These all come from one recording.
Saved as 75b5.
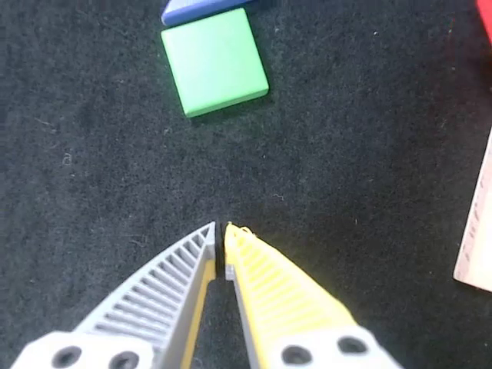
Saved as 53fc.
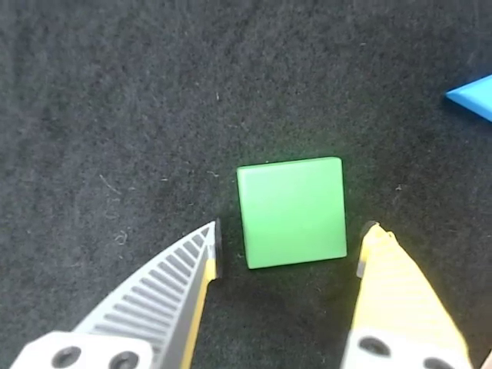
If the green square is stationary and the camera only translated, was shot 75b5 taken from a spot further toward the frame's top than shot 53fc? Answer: No
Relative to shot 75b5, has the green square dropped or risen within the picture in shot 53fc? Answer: Dropped
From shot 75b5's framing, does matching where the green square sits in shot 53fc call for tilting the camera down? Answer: No
